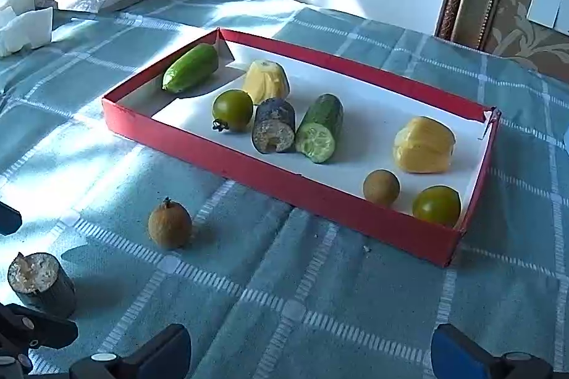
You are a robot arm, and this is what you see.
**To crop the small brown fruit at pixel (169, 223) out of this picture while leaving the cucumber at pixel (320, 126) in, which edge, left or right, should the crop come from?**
left

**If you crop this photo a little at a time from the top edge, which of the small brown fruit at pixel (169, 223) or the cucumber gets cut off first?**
the cucumber

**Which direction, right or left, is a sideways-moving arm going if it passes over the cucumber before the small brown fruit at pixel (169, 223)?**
left

